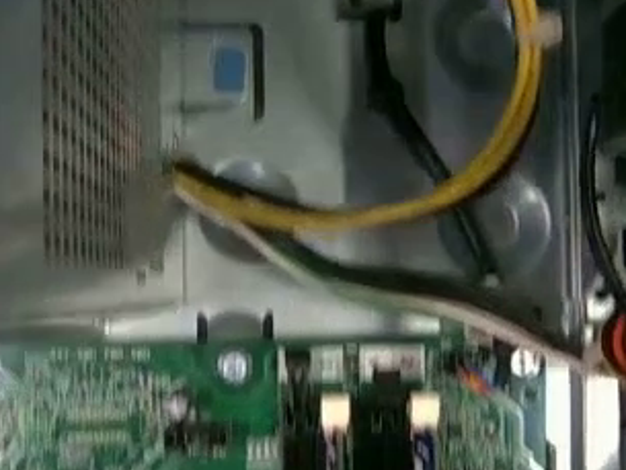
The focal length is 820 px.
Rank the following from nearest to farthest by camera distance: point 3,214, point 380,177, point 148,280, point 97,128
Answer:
1. point 3,214
2. point 97,128
3. point 148,280
4. point 380,177

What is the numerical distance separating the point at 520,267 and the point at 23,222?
16.5 centimetres

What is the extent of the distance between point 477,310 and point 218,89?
8.8 centimetres

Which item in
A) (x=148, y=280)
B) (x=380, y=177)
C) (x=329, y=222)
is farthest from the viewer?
(x=380, y=177)

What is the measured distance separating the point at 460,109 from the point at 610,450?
0.10 m

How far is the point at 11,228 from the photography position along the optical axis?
7.1 centimetres

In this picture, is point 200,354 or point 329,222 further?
point 200,354

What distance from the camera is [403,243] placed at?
0.712 ft

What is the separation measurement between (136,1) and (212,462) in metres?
0.11

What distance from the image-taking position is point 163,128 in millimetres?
179

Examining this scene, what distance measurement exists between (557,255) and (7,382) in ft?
0.48

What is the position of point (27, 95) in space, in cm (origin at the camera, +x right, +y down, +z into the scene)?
(-2.7, -1.3, 7.7)

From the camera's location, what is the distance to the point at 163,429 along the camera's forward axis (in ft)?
0.66

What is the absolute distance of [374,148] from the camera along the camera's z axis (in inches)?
8.63

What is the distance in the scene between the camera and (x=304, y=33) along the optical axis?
0.22 metres

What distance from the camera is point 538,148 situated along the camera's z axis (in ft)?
0.73

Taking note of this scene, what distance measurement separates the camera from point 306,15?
0.22 metres

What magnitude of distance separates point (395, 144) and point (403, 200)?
15mm

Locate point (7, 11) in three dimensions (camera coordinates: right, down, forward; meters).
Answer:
(-0.026, -0.019, 0.071)

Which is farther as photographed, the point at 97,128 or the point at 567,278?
the point at 567,278

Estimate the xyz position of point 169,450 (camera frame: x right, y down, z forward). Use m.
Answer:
(-0.036, 0.053, 0.199)

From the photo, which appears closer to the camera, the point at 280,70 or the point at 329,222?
the point at 329,222

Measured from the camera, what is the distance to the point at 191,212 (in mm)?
216
